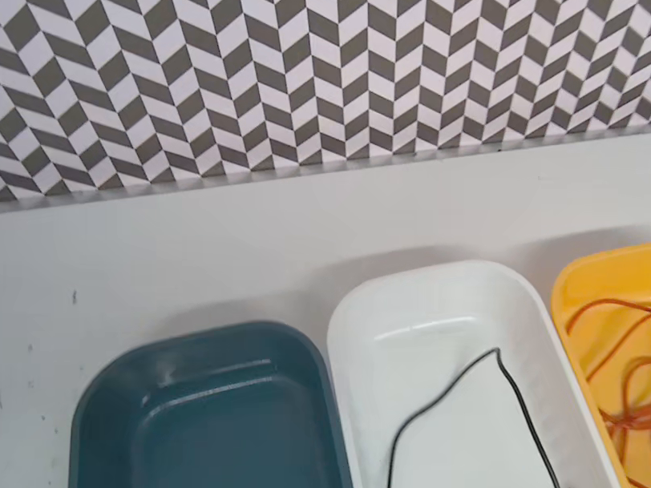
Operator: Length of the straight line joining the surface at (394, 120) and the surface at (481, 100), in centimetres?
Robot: around 9.0 cm
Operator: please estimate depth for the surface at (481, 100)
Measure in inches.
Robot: around 21.4 in
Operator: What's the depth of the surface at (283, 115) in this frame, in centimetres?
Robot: around 53.3 cm
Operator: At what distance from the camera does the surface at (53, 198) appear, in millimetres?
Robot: around 574 mm
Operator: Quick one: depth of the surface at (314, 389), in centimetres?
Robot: around 41.1 cm
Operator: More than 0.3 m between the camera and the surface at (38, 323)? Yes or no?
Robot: yes
